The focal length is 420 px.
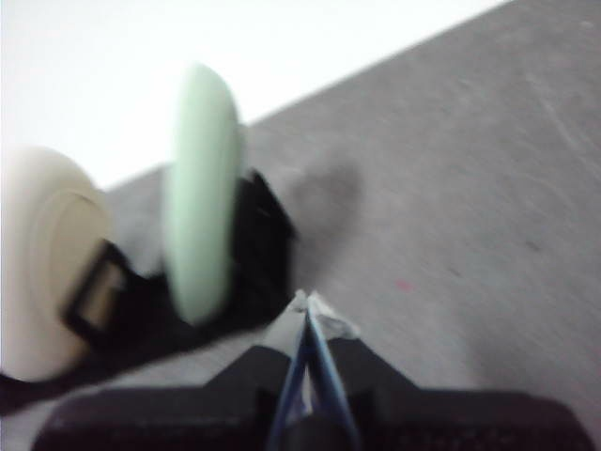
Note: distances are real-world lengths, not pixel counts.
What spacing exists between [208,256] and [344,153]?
288 mm

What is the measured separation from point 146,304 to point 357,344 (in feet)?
1.279

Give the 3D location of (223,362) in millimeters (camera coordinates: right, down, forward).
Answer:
(-66, 108, 332)

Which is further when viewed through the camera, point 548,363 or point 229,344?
point 229,344

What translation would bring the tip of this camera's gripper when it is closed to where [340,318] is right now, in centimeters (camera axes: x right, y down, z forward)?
(2.4, 4.3, 17.7)

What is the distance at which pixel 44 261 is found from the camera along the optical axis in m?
0.323

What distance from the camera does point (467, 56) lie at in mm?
566

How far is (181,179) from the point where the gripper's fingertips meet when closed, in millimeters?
145

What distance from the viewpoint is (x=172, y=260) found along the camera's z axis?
0.830ft

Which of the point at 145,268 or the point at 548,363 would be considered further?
the point at 145,268

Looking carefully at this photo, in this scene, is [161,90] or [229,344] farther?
[161,90]

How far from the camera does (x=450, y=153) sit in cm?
40.7

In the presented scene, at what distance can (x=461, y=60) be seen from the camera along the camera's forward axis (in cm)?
56.3

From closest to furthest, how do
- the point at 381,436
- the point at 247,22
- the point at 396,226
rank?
1. the point at 381,436
2. the point at 396,226
3. the point at 247,22

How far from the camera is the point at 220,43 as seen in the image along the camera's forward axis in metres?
0.686

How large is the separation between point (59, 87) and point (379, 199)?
0.631m

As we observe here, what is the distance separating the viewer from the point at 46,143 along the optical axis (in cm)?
79.7

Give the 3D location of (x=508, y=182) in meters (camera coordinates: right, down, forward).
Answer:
(0.159, -0.033, 0.337)

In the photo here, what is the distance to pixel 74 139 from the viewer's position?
0.792m

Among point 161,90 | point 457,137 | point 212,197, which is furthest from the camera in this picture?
point 161,90

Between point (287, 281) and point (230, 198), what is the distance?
106 millimetres

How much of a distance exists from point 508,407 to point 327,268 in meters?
0.305

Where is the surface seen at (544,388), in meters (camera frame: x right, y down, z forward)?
(0.118, 0.082, 0.212)

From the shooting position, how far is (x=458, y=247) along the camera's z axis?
1.012 feet

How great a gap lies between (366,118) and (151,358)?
385 millimetres

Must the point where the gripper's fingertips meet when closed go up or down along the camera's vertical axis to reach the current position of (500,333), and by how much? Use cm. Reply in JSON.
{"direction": "down", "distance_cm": 3.7}

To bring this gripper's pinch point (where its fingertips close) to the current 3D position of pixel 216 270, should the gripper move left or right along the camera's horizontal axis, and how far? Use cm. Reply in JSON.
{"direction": "left", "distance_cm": 6.0}
